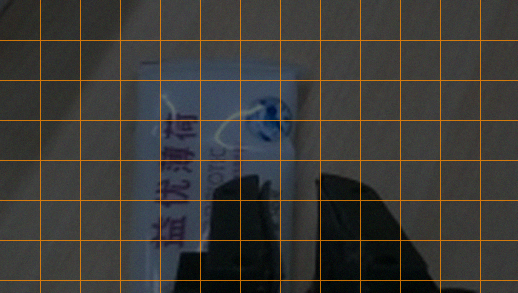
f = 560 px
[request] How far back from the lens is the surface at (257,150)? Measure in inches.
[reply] 5.5 in.
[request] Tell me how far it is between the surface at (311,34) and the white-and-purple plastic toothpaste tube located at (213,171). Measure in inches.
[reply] 2.2 in.
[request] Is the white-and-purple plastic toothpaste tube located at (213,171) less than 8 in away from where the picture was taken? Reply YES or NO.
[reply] YES.
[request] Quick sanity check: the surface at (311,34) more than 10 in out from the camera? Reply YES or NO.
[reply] NO.
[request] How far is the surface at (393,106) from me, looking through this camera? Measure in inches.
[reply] 6.1 in.
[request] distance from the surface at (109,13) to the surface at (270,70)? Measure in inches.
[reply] 2.3 in.
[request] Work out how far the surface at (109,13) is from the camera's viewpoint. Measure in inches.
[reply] 6.8 in.
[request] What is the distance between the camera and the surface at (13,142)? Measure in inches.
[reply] 6.1 in.
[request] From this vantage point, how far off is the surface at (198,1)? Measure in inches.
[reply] 6.8 in.
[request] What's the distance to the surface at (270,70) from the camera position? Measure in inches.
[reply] 5.9 in.
